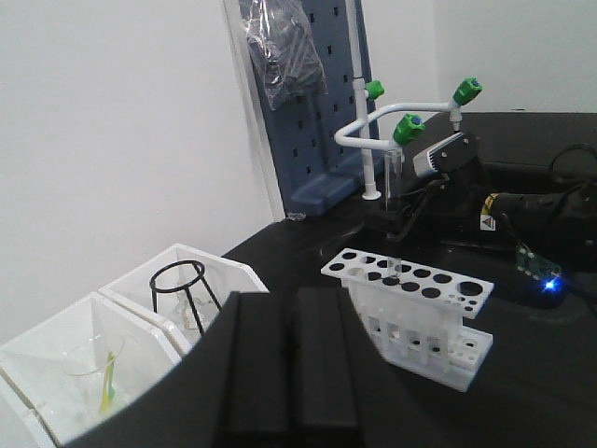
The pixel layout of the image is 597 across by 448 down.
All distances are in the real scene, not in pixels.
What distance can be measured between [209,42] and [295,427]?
2.947 ft

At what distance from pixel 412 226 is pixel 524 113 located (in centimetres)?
110.0

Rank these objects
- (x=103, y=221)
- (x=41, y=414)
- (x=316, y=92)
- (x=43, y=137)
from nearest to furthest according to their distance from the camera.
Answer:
(x=41, y=414) < (x=43, y=137) < (x=103, y=221) < (x=316, y=92)

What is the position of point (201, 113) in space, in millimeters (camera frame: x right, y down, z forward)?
(-172, -178, 897)

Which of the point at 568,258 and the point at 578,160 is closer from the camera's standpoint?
the point at 568,258

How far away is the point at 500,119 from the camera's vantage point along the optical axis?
1.43m

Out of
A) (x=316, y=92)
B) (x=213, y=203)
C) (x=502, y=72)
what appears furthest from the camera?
(x=502, y=72)

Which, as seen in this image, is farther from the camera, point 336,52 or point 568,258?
point 336,52

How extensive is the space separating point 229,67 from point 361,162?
43.6cm

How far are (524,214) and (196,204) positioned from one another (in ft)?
2.05

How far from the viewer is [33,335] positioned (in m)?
0.66

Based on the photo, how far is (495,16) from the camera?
4.569 feet

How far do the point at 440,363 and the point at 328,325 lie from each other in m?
0.55

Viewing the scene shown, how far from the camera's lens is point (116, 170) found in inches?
30.85

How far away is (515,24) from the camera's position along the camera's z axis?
4.485 ft

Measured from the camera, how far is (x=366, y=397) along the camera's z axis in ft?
0.27

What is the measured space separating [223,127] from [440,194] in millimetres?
541

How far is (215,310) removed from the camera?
761mm

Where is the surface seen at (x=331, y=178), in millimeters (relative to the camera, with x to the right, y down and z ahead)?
(102, -64, 1128)

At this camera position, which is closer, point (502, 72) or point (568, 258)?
point (568, 258)

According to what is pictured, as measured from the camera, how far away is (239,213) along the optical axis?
100.5 centimetres

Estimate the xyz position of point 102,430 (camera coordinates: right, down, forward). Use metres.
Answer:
(-0.028, 0.034, 0.070)

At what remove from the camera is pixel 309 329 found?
0.345 feet
